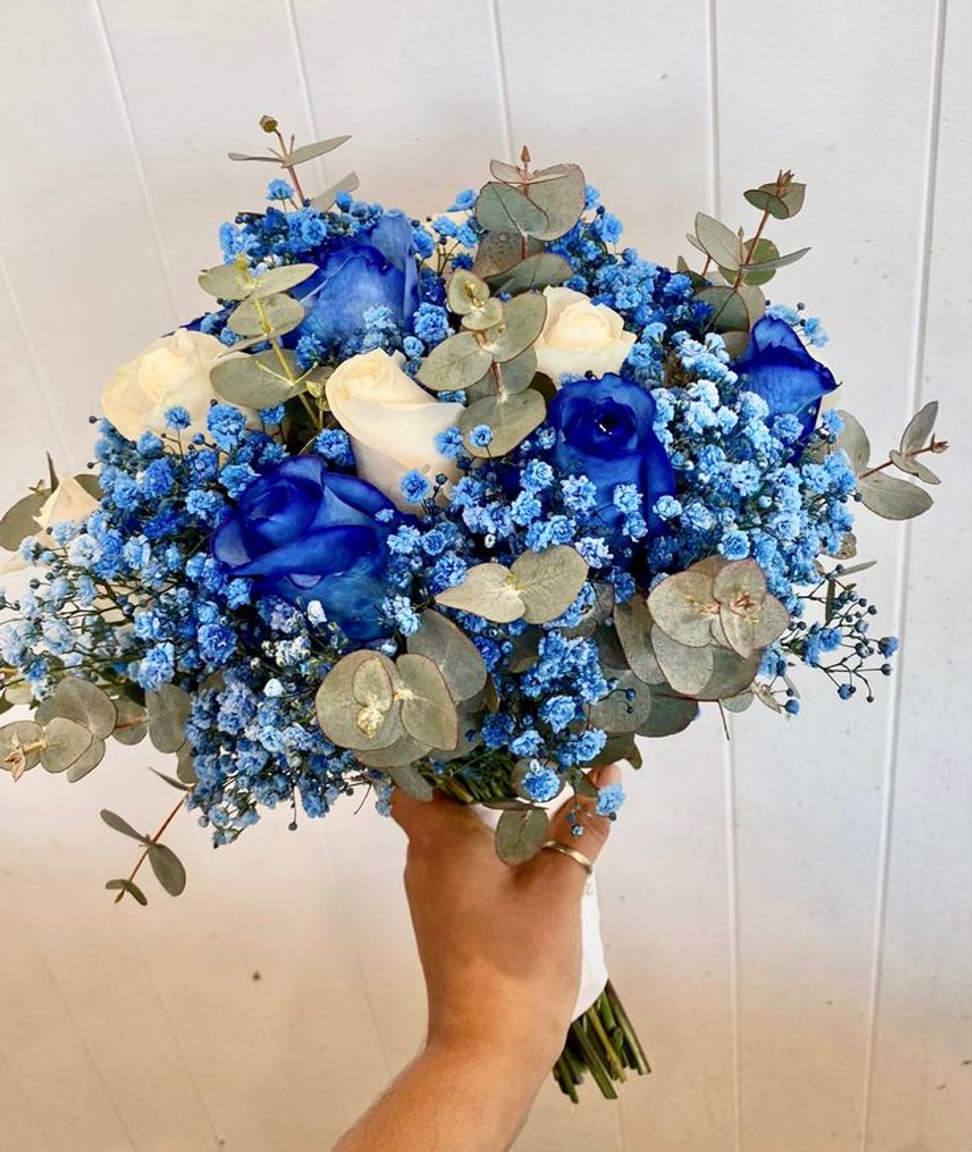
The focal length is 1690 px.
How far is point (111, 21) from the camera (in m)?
0.93
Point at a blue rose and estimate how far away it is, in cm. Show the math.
Position in the image: (311, 542)
Opposite edges: (245, 490), (388, 627)
Apparent span = √((388 − 245)² + (627 − 490)²) = 198 px
Real span ≈ 8.2 cm
Depth = focal length × real span / apparent span = 1690 × 8.2 / 198 = 70.0 cm
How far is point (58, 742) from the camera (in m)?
0.73
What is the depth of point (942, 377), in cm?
93.4
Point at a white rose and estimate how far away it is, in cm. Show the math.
Position in the image: (390, 422)
Opposite edges: (351, 357), (431, 482)
Apparent span = √((431 − 351)² + (482 − 357)²) = 148 px
Real span ≈ 6.2 cm
Depth = focal length × real span / apparent span = 1690 × 6.2 / 148 = 70.8 cm
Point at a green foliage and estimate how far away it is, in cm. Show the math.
Position in the image: (521, 587)
Opposite edges: (438, 602), (586, 573)
Apparent span = √((586 − 438)² + (602 − 573)²) = 151 px
Real span ≈ 6.2 cm
Depth = focal length × real span / apparent span = 1690 × 6.2 / 151 = 69.4 cm
